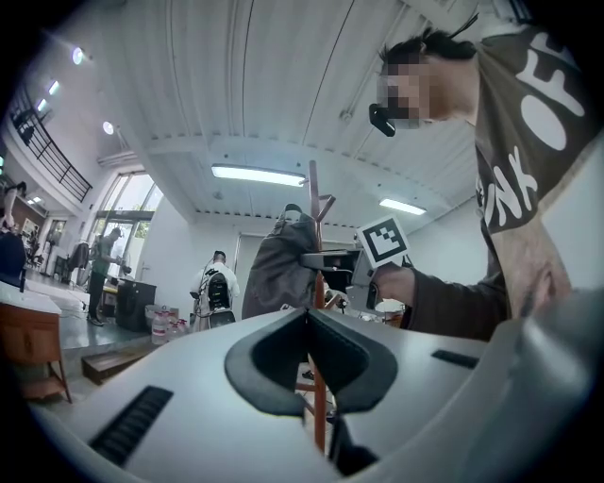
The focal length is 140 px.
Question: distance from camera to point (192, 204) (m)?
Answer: Its depth is about 2.666 metres.

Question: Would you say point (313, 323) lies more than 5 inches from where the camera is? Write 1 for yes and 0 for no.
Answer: 0

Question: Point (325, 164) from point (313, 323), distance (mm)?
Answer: Looks like 2163 millimetres.

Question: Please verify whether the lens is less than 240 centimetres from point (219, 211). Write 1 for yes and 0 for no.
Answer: 0

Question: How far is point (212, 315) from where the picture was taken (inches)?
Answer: I'd estimate 54.8 inches.

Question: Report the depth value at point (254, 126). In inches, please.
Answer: 53.4 inches from the camera.

